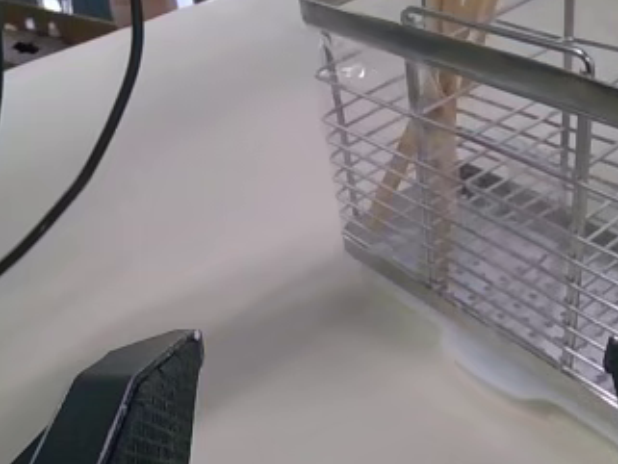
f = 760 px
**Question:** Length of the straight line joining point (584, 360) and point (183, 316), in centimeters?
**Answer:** It comes to 19.5 cm.

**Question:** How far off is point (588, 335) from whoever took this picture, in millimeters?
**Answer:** It's 268 mm away.

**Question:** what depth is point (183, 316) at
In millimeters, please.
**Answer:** 380 mm, roughly.

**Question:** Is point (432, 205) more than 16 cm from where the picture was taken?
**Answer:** Yes.

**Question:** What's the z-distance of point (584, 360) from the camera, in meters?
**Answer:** That's 0.273 m.

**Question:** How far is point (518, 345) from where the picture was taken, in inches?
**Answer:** 11.8 in or so.

